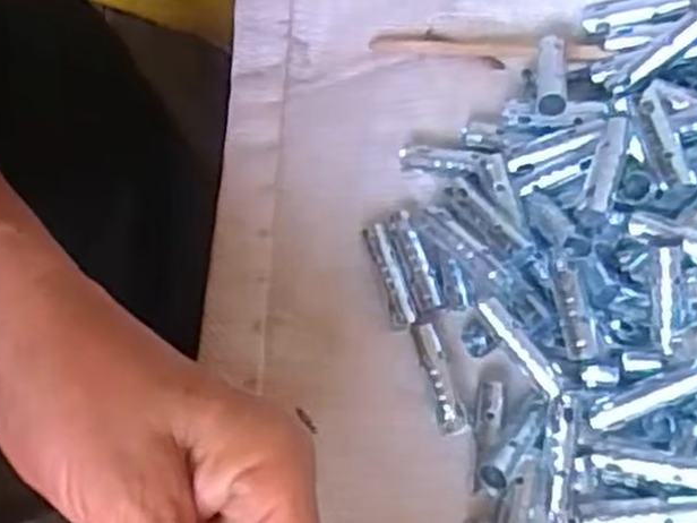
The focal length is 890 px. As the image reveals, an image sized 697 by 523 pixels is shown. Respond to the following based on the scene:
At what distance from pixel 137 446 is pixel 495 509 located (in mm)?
137

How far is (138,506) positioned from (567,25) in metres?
0.258

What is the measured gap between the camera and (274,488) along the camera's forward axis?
0.221 metres

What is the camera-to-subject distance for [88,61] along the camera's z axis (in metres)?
0.416

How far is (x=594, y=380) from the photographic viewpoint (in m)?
0.313

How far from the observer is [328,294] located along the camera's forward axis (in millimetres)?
320

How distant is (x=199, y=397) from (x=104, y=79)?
247 mm

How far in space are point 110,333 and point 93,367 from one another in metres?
0.011

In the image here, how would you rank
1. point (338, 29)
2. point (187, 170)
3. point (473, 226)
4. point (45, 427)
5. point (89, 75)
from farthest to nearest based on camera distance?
point (187, 170) > point (89, 75) > point (338, 29) > point (473, 226) > point (45, 427)

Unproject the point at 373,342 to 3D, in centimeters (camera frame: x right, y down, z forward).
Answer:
(0.9, 2.9, 31.6)

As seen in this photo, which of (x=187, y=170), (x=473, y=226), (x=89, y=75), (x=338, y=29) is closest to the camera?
(x=473, y=226)

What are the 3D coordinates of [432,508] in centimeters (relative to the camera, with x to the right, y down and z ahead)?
(2.8, 8.4, 30.4)

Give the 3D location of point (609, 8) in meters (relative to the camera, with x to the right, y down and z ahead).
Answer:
(0.103, -0.100, 0.358)

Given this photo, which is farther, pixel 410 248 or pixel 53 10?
pixel 53 10

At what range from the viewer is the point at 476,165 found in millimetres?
332

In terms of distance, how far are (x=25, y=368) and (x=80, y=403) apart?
19mm

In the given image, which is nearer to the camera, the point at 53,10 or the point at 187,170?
the point at 53,10

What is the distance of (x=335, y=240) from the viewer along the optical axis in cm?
32.7

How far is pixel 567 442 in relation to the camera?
0.307m

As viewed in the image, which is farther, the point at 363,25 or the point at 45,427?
the point at 363,25

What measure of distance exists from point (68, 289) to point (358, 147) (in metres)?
0.143

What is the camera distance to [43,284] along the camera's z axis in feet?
0.786

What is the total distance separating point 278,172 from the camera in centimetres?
34.3
